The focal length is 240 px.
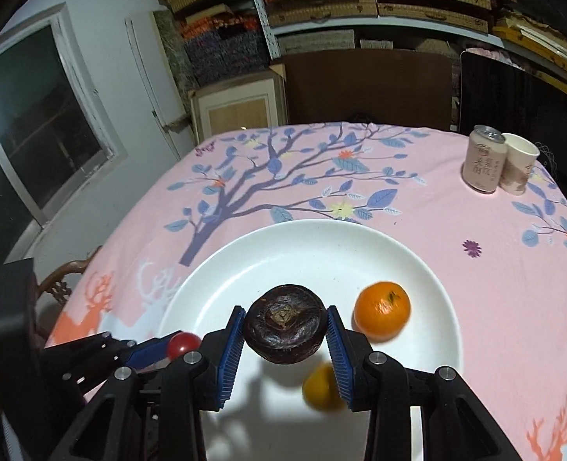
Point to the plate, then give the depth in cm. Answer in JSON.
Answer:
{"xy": [323, 250], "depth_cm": 23.9}

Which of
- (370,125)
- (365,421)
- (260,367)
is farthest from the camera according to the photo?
(370,125)

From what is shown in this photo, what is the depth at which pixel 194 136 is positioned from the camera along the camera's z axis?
4.876 feet

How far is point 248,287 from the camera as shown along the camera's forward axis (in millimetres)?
237

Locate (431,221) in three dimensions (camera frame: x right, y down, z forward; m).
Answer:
(0.183, -0.015, 0.257)

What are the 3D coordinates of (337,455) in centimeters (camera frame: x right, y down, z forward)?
(3.9, 16.0, 11.3)

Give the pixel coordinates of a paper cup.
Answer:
(519, 168)

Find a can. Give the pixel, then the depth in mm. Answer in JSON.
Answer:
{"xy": [483, 158], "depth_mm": 240}

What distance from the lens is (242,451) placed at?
0.413 feet

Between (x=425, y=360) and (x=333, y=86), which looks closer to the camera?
(x=425, y=360)

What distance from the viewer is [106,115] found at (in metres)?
0.920

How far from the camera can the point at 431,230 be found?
24.8 cm

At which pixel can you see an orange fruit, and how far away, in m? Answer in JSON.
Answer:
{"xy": [381, 311], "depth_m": 0.157}

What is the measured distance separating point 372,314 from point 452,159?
343 mm

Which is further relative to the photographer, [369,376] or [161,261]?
[161,261]

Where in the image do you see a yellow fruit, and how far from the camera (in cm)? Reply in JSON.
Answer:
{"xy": [320, 388], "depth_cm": 13.1}

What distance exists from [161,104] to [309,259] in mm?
1475

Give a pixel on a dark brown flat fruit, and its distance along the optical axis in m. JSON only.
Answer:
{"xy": [284, 323], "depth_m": 0.106}

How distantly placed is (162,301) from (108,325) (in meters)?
0.096

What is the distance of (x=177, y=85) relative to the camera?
124.4 cm

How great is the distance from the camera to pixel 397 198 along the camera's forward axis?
0.296m

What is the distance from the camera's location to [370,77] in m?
0.924

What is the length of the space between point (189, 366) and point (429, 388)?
84 mm
